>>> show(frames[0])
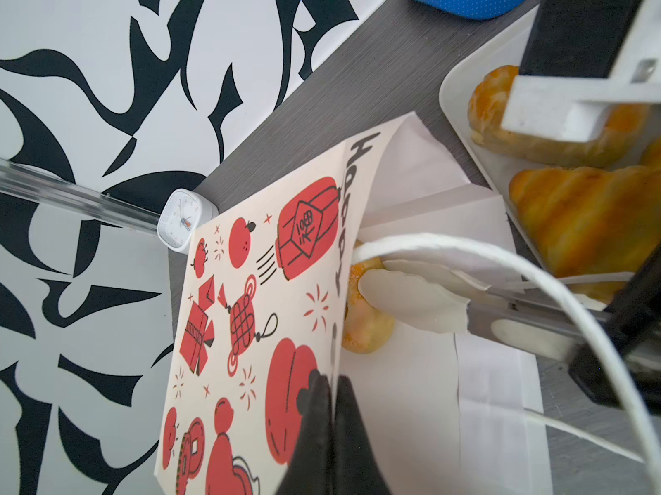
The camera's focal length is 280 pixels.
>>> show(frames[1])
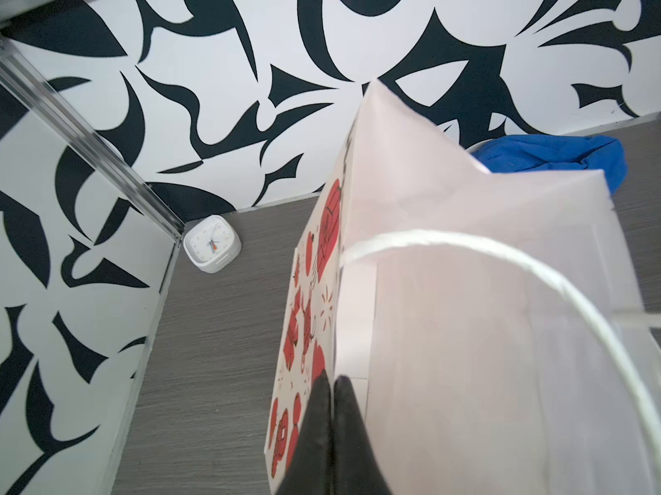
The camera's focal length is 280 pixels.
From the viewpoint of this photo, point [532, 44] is 42.8 cm away.
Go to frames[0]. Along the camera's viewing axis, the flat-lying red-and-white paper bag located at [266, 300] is 15.1 cm out.
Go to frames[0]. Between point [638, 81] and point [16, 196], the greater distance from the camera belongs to point [16, 196].
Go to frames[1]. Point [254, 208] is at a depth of 64.7 cm.
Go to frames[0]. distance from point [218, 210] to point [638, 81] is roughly 48.2 cm
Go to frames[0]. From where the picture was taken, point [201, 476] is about 16.1 cm away.
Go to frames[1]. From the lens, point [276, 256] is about 52.8 cm away.
